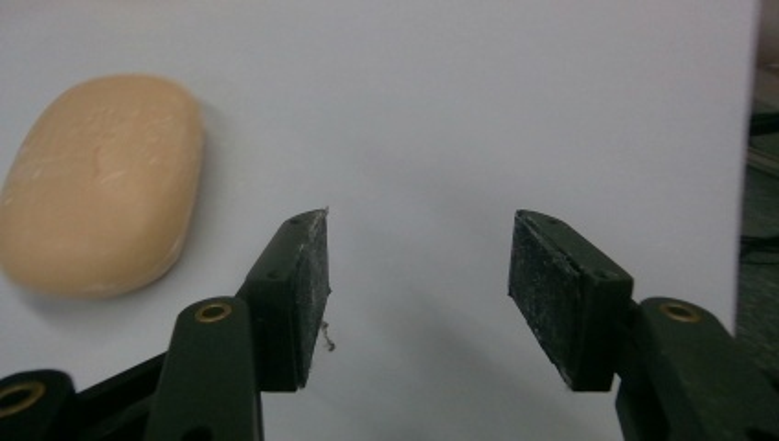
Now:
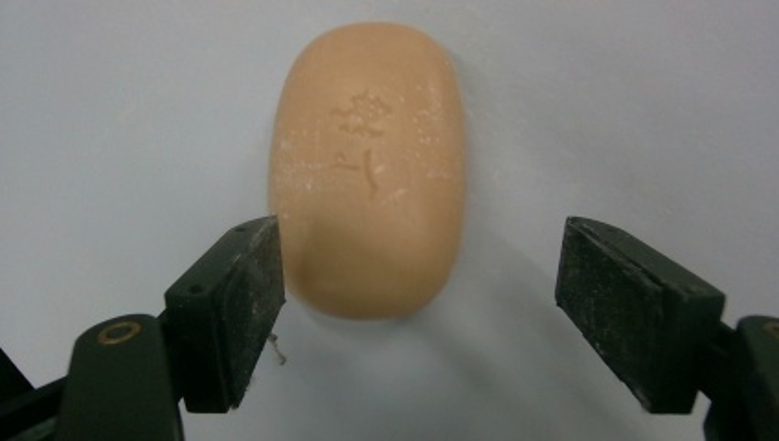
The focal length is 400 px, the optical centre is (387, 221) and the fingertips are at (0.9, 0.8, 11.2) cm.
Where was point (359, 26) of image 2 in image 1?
[116, 75]
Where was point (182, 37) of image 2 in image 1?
out of view
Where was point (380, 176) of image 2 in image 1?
[104, 162]
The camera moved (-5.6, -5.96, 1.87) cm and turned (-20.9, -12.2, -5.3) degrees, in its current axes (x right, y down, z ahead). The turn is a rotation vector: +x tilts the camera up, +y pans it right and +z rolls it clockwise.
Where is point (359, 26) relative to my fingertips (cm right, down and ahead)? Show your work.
In image 1: (116, 75)
Lens distortion: small
With the camera's turn undone = (116, 75) rotated by (20.9, 12.2, 5.3) degrees = (203, -118)
Shift in x = 203 − 359 = -156 px
Pixels from centre = 203 − 387 = -184 px
Depth = (focal length × move right − pixels from centre × move ahead) ÷ shift = (400 × (-5.6) − (-184) × 1.87) ÷ (-156) = (-2240 − (-344.08)) ÷ (-156) = -1895.92 ÷ (-156) = 12.2 cm
Right of the camera = (x − centre x) × depth ÷ focal length = (359 − 387) × 12.2 ÷ 400 = -0.9 cm
Down from the camera = (y − centre y) × depth ÷ focal length = (26 − 221) × 12.2 ÷ 400 = -5.9 cm
Offset = (right, down, depth) − fingertips = (-0.9, -5.9, 12.2) − (0.9, 0.8, 11.2) = (-1.8, -6.7, 1.0) cm
Would closing now pinch that exact spot? no
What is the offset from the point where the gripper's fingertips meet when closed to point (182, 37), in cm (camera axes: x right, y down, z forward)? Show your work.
In image 1: out of view, so can't triangulate
Depth ≈ 15.5 cm
Right of the camera = (x − centre x) × depth ÷ focal length = (182 − 387) × 15.5 ÷ 400 = -7.9 cm
Down from the camera = (y − centre y) × depth ÷ focal length = (37 − 221) × 15.5 ÷ 400 = -7.1 cm
Offset = (right, down, depth) − fingertips = (-7.9, -7.1, 15.5) − (0.9, 0.8, 11.2) = (-8.8, -7.9, 4.3) cm
Would closing now pinch that exact spot? no
